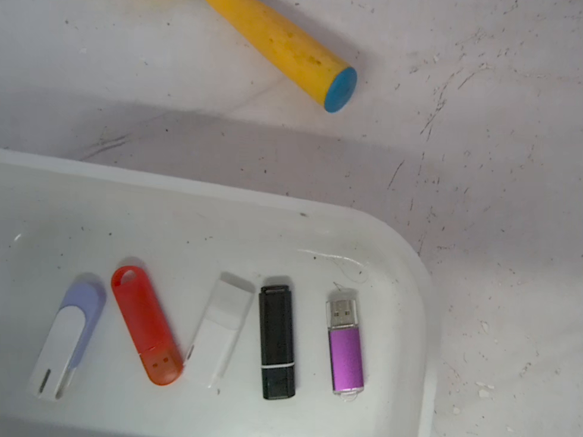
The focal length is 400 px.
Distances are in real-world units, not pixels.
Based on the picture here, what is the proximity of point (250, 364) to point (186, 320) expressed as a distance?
43 millimetres

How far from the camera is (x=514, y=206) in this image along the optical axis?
0.217 m

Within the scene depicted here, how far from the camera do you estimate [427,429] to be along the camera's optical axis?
15.3 centimetres

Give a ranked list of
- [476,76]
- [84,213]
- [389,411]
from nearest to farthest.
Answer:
[389,411], [476,76], [84,213]

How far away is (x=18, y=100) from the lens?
280mm

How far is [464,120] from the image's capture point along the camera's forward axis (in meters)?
0.230

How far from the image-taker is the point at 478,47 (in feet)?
0.767

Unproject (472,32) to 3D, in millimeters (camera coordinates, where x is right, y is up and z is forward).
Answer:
(112, 108, 235)

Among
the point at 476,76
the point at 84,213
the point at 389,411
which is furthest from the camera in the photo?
the point at 84,213

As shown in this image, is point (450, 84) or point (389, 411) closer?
point (389, 411)

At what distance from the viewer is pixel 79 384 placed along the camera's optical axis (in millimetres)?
248

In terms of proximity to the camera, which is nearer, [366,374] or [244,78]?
[366,374]

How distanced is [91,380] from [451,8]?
29.1 centimetres

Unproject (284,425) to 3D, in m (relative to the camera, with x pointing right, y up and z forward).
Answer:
(-0.002, -0.108, 0.225)

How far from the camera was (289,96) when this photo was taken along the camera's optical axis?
25.1 centimetres

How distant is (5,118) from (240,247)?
15.3 cm

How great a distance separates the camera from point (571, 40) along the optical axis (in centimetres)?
22.3

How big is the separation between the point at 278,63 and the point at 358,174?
0.231 ft

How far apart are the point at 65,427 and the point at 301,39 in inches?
9.23

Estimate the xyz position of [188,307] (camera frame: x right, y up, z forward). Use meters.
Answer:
(-0.055, -0.047, 0.243)

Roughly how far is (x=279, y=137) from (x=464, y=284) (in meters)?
0.137

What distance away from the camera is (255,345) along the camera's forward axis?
0.764 ft
